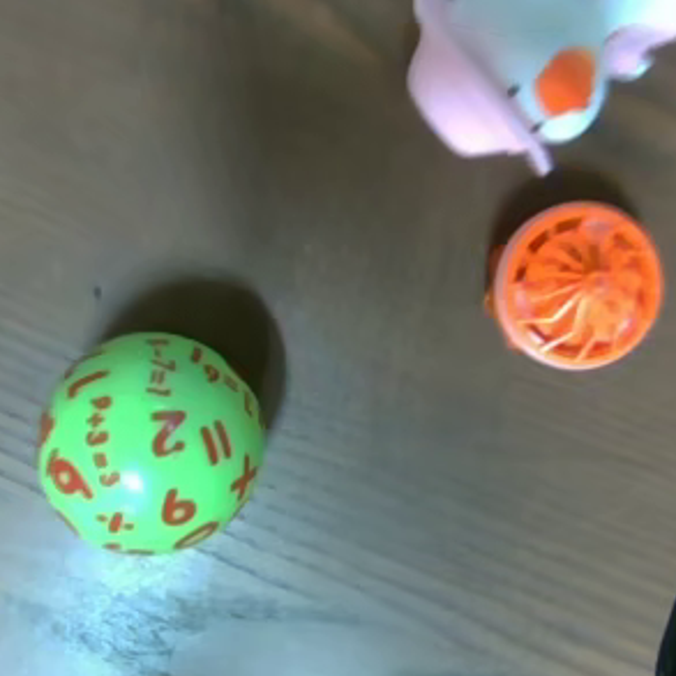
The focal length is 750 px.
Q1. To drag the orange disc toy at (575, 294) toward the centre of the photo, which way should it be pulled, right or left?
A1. Left.

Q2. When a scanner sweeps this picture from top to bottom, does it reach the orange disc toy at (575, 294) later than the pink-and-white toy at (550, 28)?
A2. Yes.

